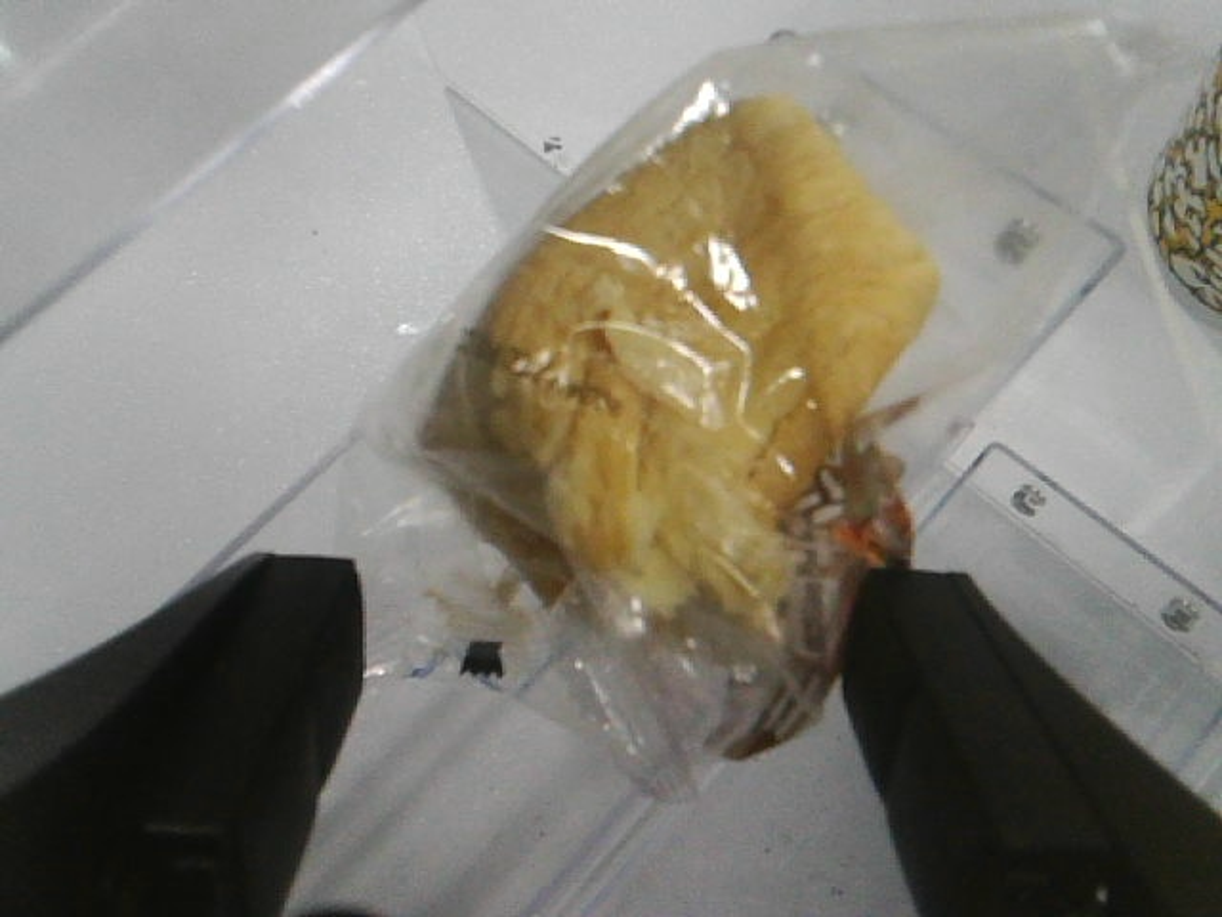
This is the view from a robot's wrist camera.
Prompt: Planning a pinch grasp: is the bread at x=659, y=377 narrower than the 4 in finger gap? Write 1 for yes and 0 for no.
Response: 1

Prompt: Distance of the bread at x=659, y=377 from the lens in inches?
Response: 4.6 in

